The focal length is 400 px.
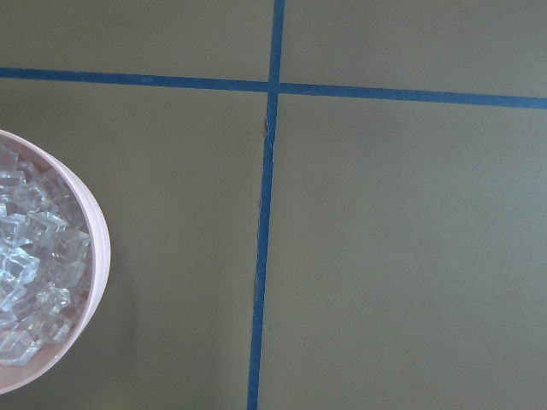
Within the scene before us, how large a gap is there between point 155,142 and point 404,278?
0.899ft

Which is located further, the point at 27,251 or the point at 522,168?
the point at 522,168

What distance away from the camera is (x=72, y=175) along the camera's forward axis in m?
0.31

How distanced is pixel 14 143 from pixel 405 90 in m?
0.34

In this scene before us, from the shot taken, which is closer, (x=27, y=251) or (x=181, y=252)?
(x=27, y=251)

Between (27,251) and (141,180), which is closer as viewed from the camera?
(27,251)

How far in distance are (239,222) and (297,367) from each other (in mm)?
151

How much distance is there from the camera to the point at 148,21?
38.2 cm

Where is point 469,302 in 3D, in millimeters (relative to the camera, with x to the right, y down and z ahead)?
(188, 96, 380)

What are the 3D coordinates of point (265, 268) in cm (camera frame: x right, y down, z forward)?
(-0.9, 6.3, 38.3)

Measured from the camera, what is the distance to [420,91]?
1.243 feet

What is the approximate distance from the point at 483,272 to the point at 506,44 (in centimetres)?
21.9

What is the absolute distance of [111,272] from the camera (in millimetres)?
384

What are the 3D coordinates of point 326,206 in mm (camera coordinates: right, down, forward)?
(50, 3, 381)

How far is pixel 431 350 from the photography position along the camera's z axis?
15.01 inches

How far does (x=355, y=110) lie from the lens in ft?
1.25

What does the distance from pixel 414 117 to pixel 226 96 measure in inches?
7.16

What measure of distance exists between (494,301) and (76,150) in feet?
1.41

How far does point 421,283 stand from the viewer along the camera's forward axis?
15.00 inches

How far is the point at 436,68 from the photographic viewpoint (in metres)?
0.38

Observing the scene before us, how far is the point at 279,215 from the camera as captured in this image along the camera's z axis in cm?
38.2
